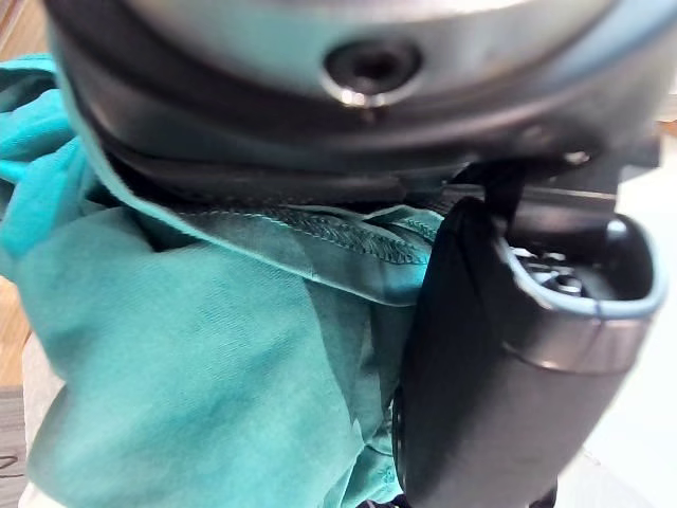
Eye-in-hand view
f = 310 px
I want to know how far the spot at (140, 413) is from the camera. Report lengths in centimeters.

7.1

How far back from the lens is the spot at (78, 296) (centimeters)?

6.8

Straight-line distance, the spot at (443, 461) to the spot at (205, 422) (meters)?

0.054

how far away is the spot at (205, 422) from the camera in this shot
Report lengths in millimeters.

74

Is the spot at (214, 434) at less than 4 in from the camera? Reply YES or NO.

YES

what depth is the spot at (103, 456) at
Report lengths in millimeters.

70

